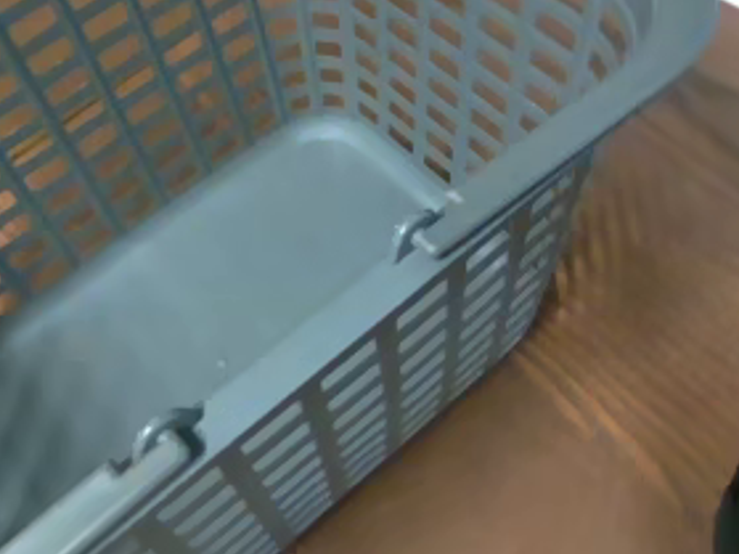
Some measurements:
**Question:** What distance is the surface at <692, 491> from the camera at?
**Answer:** about 49.8 centimeters

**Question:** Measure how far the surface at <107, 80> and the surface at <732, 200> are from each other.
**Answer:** about 41.1 centimeters

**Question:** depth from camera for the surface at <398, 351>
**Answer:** about 34.6 centimeters

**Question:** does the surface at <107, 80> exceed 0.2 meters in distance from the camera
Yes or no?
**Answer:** yes

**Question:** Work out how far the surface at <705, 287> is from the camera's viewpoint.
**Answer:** about 55.9 centimeters

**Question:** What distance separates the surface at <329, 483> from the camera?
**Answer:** about 42.8 centimeters

